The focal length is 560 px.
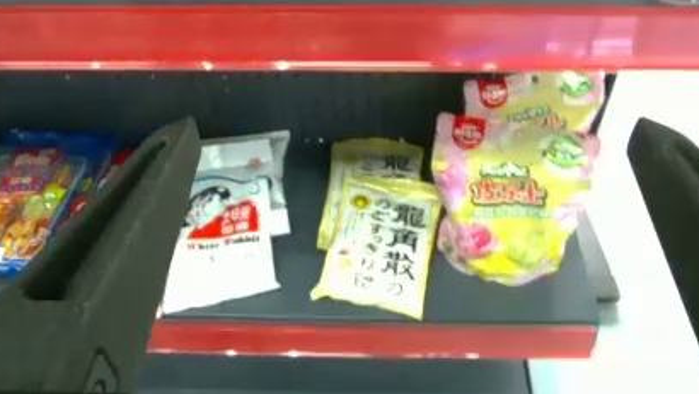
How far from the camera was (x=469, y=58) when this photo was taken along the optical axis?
13.44 inches

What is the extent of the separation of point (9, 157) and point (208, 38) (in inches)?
24.21

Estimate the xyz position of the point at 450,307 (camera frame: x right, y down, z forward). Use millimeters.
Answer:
(121, 129, 670)

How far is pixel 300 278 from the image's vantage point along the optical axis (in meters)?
0.70

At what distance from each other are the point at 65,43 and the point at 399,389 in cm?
84.9

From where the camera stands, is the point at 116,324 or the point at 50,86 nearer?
the point at 116,324

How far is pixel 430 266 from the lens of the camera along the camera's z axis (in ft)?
2.31

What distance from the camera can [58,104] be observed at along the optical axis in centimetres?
82.3

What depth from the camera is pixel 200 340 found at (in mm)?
680

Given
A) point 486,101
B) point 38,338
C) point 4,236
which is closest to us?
point 38,338

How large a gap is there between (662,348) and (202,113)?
1005 millimetres

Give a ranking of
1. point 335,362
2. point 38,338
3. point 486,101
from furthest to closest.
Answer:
point 335,362
point 486,101
point 38,338

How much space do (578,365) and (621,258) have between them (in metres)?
0.29

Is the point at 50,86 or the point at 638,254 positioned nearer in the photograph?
the point at 50,86

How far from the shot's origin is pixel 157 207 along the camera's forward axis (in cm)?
10.4

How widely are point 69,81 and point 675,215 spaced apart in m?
0.83

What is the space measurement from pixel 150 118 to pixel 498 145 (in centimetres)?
51.2

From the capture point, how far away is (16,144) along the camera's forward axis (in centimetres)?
83.1

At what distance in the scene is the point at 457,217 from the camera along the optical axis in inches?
25.25

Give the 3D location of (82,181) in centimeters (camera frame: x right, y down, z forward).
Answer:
(-36.2, -2.2, 78.8)

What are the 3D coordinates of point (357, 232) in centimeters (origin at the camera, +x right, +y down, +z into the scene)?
(1.2, 4.4, 71.4)

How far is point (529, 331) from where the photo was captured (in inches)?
25.99
